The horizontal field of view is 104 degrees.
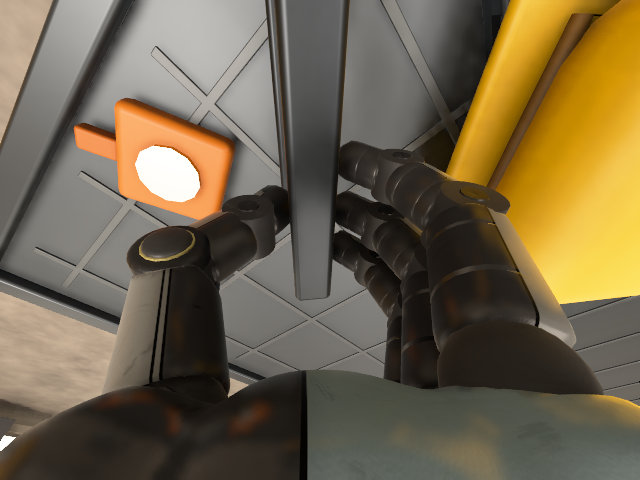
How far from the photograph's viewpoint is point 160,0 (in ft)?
0.550

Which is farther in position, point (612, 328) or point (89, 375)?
point (89, 375)

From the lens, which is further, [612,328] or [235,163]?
[612,328]

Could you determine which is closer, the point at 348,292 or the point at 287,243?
the point at 287,243

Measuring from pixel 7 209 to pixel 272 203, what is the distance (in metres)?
0.306

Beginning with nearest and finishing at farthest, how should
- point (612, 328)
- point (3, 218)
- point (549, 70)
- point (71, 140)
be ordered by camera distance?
point (549, 70) < point (71, 140) < point (3, 218) < point (612, 328)

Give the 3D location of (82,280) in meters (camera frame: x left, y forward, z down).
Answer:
(0.316, 0.335, 0.054)

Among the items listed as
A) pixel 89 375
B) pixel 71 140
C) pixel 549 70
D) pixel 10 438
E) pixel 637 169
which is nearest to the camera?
pixel 637 169

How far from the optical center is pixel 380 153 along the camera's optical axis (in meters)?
0.120

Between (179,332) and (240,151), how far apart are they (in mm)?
197

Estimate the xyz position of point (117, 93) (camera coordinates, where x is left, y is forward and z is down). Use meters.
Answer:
(0.161, 0.201, -0.117)

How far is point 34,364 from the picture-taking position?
6.961 ft

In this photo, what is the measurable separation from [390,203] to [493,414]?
0.094m

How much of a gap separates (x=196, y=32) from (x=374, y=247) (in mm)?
195

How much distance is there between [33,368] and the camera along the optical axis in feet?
7.106

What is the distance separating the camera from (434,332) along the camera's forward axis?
2.40 inches

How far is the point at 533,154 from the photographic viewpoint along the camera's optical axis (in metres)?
0.165

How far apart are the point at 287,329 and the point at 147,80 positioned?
36.2 centimetres

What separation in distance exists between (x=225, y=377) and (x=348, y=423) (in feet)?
0.186

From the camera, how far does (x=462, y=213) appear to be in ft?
0.257

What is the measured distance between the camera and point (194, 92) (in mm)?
199

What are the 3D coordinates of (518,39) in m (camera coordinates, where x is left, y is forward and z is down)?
(-0.116, 0.147, -0.117)

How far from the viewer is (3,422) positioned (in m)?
2.458
